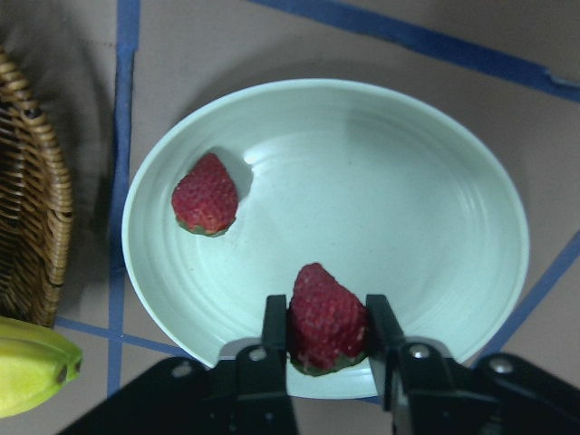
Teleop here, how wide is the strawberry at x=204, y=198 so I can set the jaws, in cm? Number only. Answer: 3.1
